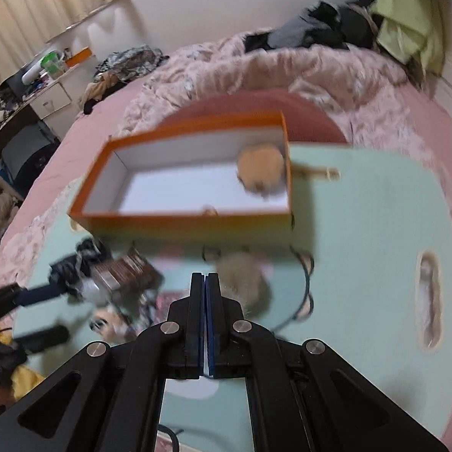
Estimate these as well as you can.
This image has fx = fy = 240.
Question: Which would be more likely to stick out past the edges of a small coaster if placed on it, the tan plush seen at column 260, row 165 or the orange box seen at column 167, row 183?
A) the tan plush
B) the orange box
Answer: B) the orange box

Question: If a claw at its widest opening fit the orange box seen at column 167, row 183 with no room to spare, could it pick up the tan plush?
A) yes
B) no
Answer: A) yes

